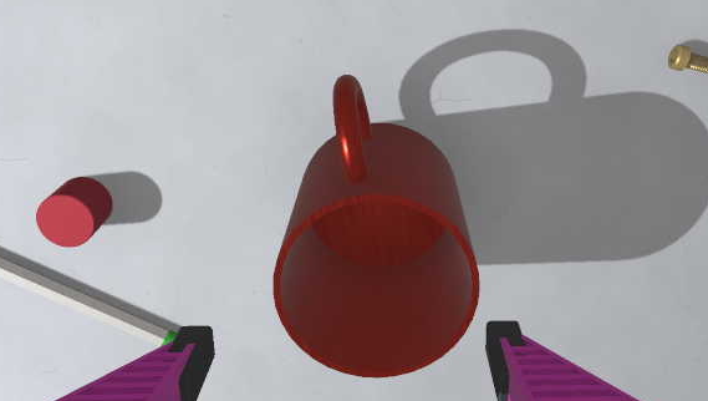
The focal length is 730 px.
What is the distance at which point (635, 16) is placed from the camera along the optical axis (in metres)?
0.35

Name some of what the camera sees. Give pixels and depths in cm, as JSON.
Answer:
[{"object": "bolt", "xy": [697, 62], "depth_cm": 34.5}, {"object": "pencil", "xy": [60, 293], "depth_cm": 40.7}, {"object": "mug", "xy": [375, 254], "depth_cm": 39.7}, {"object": "cylinder", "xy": [74, 212], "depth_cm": 37.1}]

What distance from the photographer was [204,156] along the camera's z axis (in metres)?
0.39

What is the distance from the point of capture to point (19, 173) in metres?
0.39

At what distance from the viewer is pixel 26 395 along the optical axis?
44.4 cm

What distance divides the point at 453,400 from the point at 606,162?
16.7 centimetres

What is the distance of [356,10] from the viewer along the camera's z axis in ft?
1.16

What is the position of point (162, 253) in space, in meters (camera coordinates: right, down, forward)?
(-0.103, 0.028, 0.407)

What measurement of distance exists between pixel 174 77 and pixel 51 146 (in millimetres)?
75

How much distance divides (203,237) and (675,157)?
25.4cm

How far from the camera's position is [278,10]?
1.167 feet

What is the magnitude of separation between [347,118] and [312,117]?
0.09 m

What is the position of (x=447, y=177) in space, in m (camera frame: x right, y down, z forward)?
(0.044, -0.011, 0.342)

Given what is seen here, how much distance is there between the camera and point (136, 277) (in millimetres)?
413

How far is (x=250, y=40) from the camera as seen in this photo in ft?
1.19
